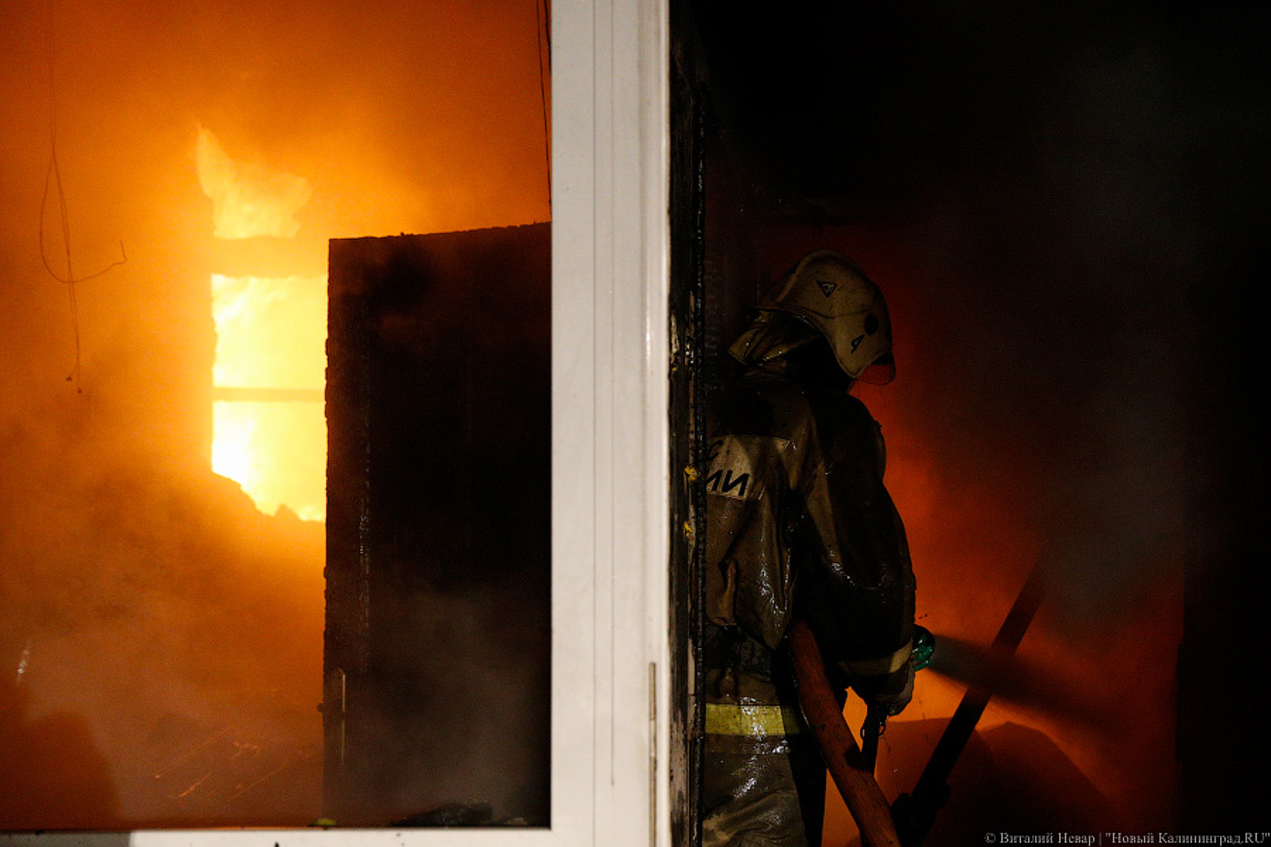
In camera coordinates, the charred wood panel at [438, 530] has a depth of 222.2 centimeters.
